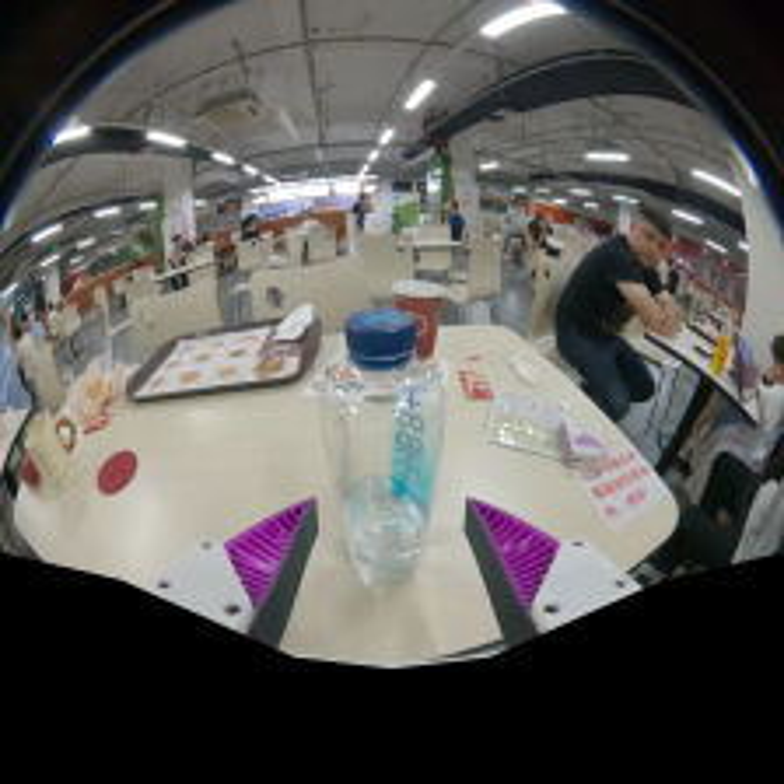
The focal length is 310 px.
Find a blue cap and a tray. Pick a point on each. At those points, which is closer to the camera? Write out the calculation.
Blue cap: at (379, 337), depth ≈ 12.9 cm
Tray: at (309, 348), depth ≈ 51.2 cm
Compare the depths: 12.9 < 51.2
Closer to the camera: blue cap
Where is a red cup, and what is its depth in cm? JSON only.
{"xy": [421, 299], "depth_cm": 47.4}
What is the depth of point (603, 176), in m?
4.425
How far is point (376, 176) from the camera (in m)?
6.253
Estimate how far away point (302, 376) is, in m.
0.486
